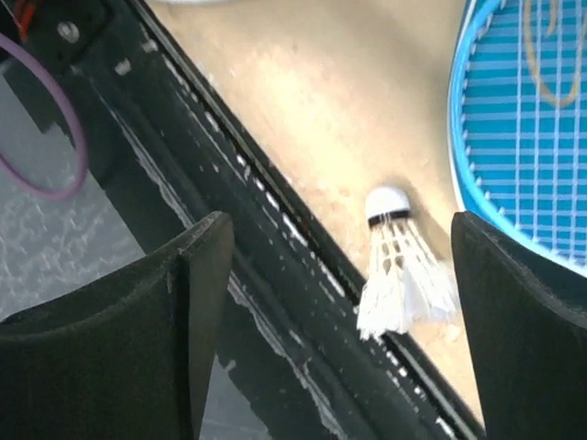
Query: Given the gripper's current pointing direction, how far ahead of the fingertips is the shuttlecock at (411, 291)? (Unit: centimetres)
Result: 3.3
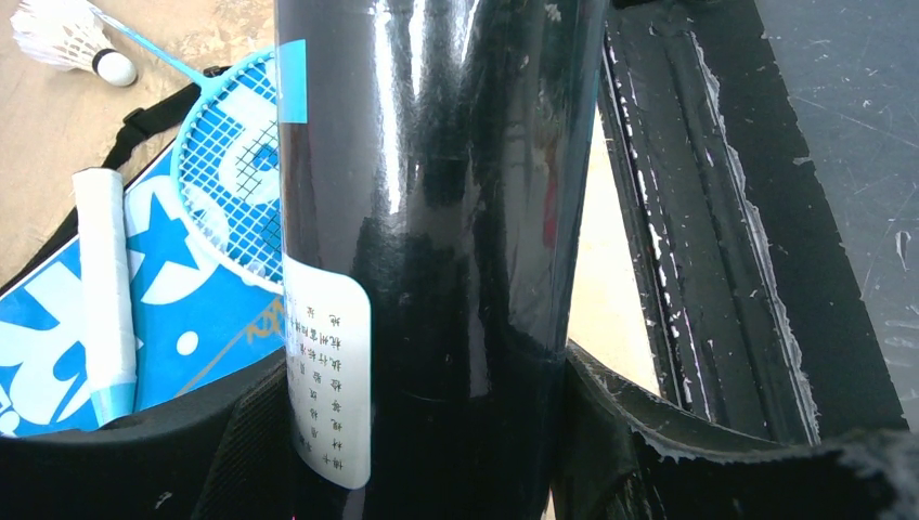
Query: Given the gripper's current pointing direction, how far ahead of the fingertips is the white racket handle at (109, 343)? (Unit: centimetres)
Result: 8.2
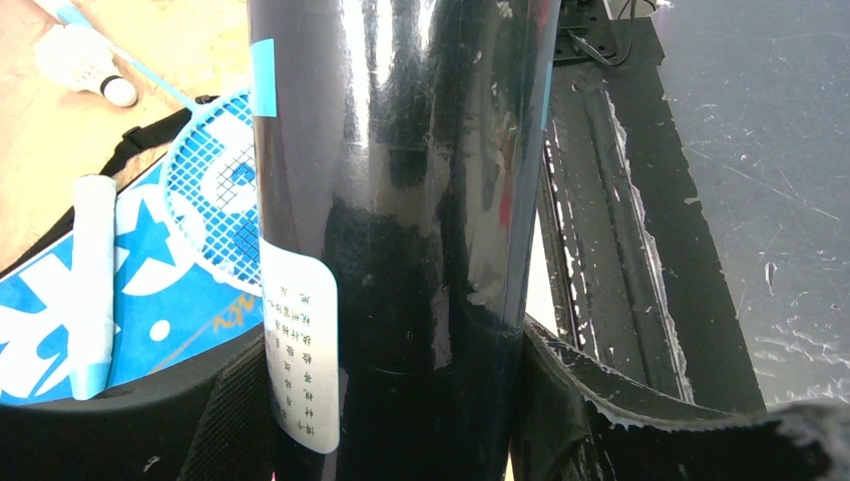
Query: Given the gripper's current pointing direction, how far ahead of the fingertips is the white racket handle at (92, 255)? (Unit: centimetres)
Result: 14.0
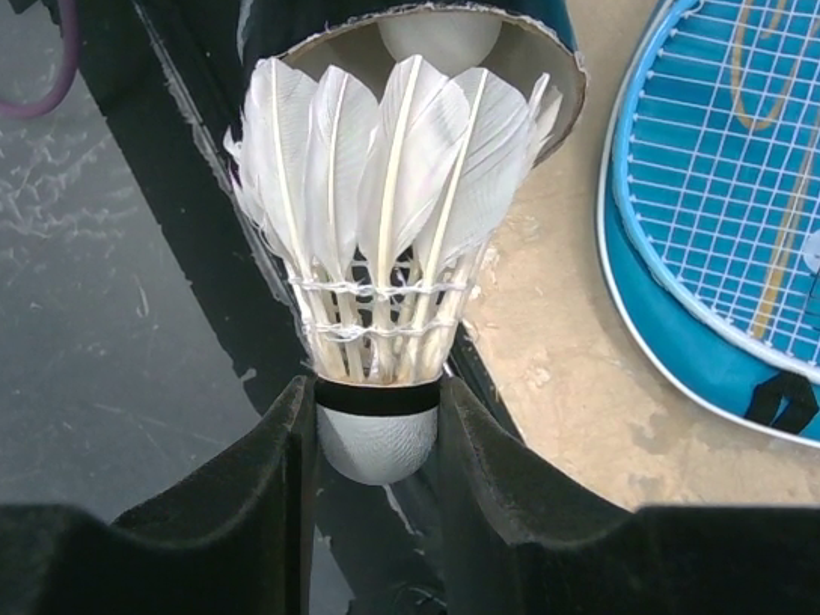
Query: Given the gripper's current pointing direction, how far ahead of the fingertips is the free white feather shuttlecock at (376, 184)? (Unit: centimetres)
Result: 0.9
